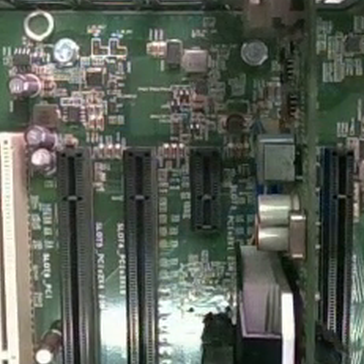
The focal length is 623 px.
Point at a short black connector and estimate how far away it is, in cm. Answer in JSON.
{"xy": [205, 193], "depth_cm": 19.2}
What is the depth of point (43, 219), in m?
0.196
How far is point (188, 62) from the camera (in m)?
0.193
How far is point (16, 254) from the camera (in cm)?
18.8
